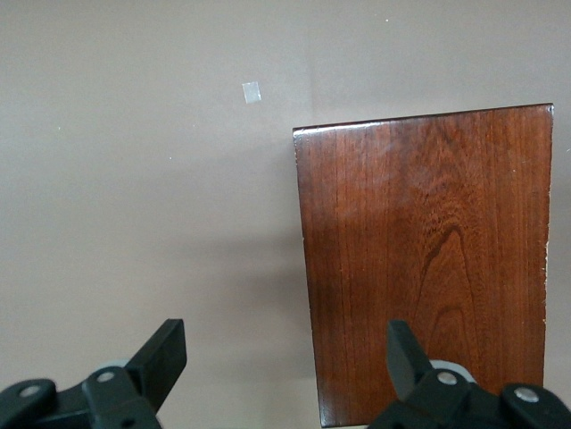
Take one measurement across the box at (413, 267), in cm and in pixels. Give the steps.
Actual size ≈ 25.5 cm
Edges: (307, 277), (546, 255)
Apparent size = √((546 − 307)² + (277 − 255)²) = 240 px
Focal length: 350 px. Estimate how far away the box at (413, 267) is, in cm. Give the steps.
Distance from the camera = focal length × actual size ÷ apparent size = 350 × 25.5 ÷ 240 = 37.2 cm
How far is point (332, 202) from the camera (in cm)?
35.5
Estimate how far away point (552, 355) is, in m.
0.605
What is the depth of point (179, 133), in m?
0.551
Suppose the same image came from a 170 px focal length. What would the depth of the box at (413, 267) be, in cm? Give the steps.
Distance from the camera = focal length × actual size ÷ apparent size = 170 × 25.5 ÷ 240 = 18.1 cm
